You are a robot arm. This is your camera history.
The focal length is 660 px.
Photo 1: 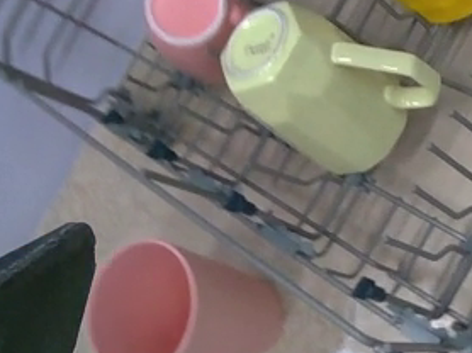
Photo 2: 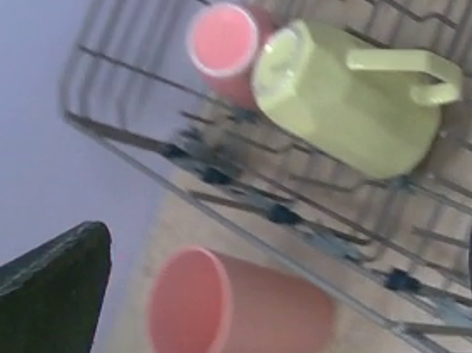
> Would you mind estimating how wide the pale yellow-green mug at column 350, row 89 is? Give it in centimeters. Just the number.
7.7
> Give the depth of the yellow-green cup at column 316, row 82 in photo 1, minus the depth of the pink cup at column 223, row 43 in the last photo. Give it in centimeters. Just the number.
-10.7
